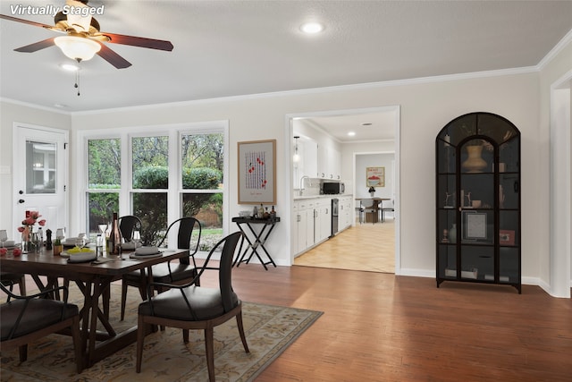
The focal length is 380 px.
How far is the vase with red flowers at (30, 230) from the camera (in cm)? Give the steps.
Edge pixels: (35, 210), (26, 251)
True span: about 33.5 cm
Span in the image = sqrt((35 - 26)^2 + (251 - 210)^2) = 42 px
Distance = focal length * true span / span in the image = 380 * 33.5 / 42 = 303.1 cm
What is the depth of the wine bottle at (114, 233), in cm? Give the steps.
Edge pixels: (114, 212), (115, 254)
True span: about 33.6 cm
Span in the image = sqrt((115 - 114)^2 + (254 - 212)^2) = 42 px
Distance = focal length * true span / span in the image = 380 * 33.6 / 42 = 304.0 cm
